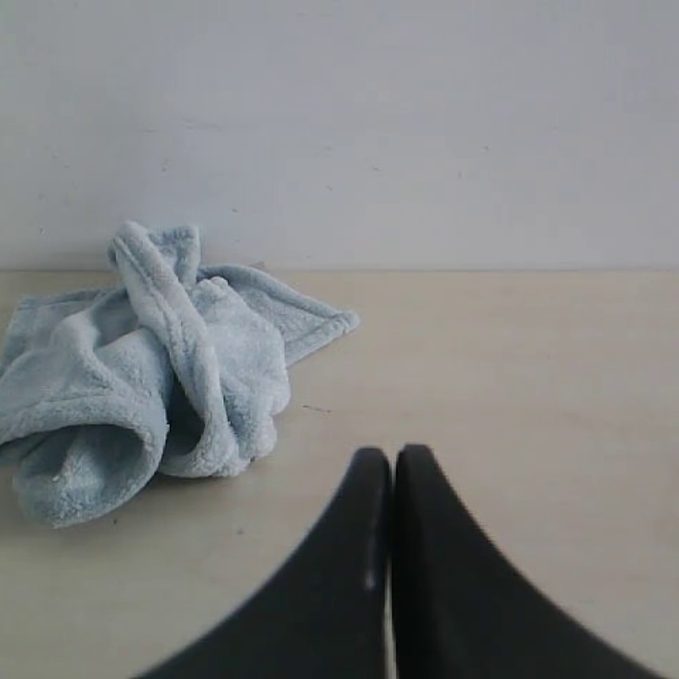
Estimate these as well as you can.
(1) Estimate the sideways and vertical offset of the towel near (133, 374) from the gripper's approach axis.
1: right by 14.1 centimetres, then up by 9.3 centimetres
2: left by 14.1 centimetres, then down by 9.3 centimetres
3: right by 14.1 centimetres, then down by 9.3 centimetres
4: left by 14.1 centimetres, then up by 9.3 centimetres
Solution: 2
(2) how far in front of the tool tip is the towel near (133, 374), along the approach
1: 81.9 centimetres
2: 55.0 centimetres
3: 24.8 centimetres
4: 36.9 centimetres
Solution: 3
